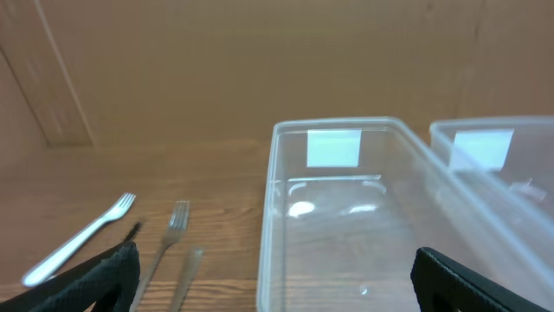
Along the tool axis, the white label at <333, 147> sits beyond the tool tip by 33 cm.
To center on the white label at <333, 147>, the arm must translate right.
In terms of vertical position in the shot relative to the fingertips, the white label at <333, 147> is further up.
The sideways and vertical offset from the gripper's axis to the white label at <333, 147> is 9 cm right and 11 cm down.
